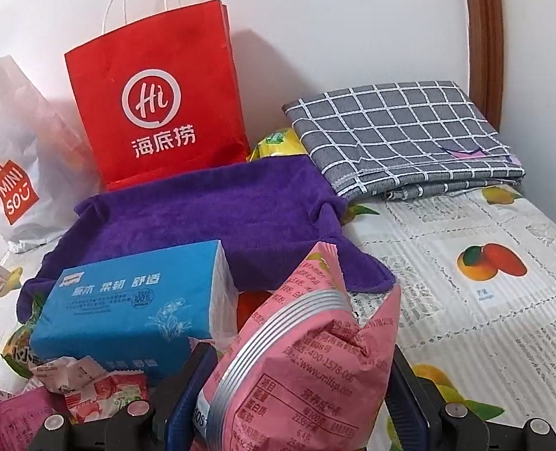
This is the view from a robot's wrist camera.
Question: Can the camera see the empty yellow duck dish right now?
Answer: no

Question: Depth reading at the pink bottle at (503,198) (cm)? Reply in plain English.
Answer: I can't see the pink bottle here.

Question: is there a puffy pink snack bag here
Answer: yes

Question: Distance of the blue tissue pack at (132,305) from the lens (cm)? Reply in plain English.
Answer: Close to 17.2 centimetres.

